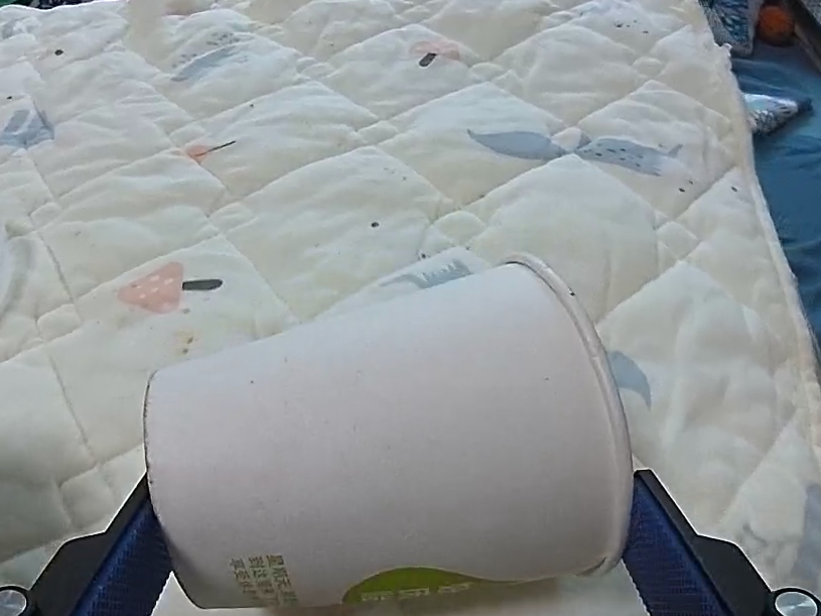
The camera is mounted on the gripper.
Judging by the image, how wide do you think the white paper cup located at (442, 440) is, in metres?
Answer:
Around 0.057 m.
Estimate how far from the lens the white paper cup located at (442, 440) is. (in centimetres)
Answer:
Around 10.6 cm.
